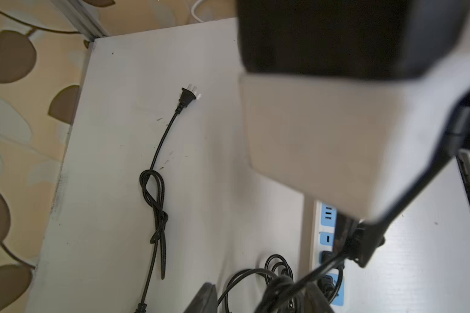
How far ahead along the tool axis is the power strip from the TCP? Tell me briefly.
Approx. 6 in.
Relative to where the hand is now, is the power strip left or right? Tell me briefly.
The power strip? right.
